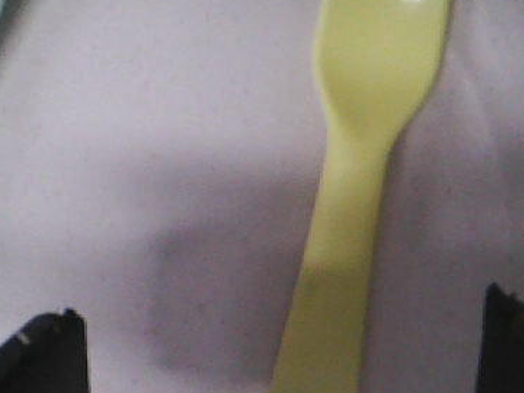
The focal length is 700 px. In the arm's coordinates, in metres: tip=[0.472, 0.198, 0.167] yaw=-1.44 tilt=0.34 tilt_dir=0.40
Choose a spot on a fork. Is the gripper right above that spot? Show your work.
Fork: pixel (363, 199)
Going straight down, the gripper lands at: (293, 320)
Gap right in the image ≈ 0.014 m
Gap up in the image ≈ 0.024 m
Image right, in the arm's axes = (cos(yaw), sin(yaw)) = (cos(-1.44), sin(-1.44)) = (0.130, -0.991)
Image up, in the arm's axes = (-sin(yaw), cos(yaw)) = (0.991, 0.130)
Move = gap right * image right + gap up * image up = 0.014 * (0.130, -0.991) + 0.024 * (0.991, 0.130) = (0.026, -0.011) m
Target = tip + move = (0.472, 0.198) + (0.026, -0.011) = (0.498, 0.187) m
Distance to move = sqrt(0.026^2 + (-0.011)^2) = 0.028 m
Lined up (within 0.02 m)? 0.028 >= 0.02, so no
